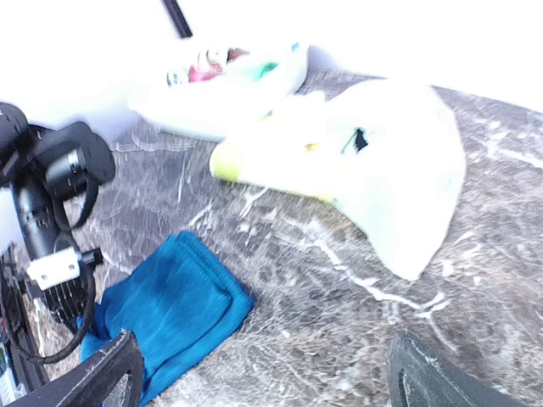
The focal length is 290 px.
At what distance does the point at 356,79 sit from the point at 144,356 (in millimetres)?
531

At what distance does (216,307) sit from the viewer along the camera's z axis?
266mm

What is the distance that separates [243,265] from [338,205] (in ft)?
0.39

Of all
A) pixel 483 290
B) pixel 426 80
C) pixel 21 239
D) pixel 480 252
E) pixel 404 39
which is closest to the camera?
pixel 483 290

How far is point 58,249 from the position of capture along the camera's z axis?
23.3cm

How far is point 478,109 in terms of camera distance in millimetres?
339

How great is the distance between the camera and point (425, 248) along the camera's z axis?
9.64 inches

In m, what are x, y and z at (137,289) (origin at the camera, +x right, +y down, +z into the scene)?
(-0.147, 0.100, 0.309)

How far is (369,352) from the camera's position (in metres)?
0.21

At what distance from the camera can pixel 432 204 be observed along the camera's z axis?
26.2 cm

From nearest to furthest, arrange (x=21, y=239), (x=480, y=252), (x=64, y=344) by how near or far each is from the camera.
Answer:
(x=480, y=252) < (x=64, y=344) < (x=21, y=239)

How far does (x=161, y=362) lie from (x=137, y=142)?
0.49m

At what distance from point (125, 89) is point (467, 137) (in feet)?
2.49

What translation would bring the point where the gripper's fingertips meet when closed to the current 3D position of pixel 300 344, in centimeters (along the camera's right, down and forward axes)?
(3.2, 7.0, 13.7)

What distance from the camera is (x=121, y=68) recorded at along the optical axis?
2.098ft

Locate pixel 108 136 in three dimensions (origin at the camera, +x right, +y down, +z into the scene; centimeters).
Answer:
(-40.4, -17.7, 66.9)

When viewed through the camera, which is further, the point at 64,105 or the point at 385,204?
the point at 64,105

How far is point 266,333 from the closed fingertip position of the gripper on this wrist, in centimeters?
16.6

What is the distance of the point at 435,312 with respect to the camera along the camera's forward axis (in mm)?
207

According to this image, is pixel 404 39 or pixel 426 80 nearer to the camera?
pixel 404 39

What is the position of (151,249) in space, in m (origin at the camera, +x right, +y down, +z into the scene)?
(-0.147, 0.060, 0.360)

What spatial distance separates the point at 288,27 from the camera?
1.767ft

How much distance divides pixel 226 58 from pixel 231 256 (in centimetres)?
44.0

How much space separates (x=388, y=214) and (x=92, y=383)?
255 mm

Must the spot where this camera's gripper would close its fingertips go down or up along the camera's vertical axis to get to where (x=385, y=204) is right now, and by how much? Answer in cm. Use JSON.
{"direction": "up", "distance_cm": 5.1}

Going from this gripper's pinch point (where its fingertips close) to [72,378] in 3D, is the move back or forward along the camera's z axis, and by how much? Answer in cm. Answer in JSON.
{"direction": "back", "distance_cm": 3.6}

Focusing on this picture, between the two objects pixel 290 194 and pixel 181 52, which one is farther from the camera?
pixel 181 52
